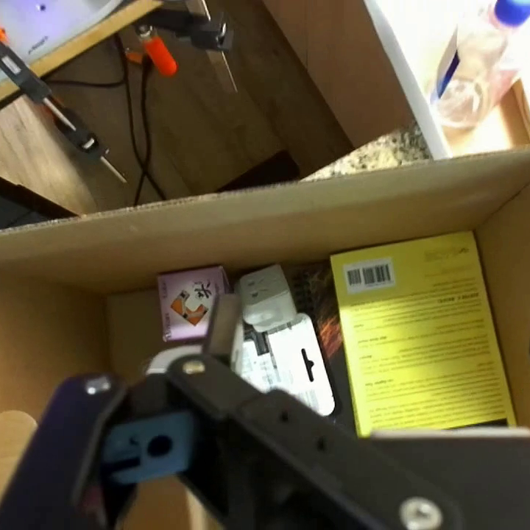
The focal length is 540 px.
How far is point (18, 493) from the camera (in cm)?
8.1
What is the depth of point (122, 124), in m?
1.519
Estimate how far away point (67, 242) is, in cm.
34.9
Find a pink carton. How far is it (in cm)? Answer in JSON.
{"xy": [192, 298], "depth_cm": 49.6}
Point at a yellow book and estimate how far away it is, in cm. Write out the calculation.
Position in the image: (419, 331)
Opposite edges: (345, 350), (494, 327)
Size in the image = √((494 − 345)² + (350 − 327)²) = 151 px
Actual size ≈ 14.0 cm
Depth = focal length × actual size / size in the image = 540 × 14.0 / 151 = 50.1 cm
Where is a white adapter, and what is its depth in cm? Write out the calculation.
Position in the image: (266, 294)
Opposite edges: (255, 272), (274, 326)
Size in the image = √((274 − 255)² + (326 − 272)²) = 57 px
Actual size ≈ 5.8 cm
Depth = focal length × actual size / size in the image = 540 × 5.8 / 57 = 54.9 cm
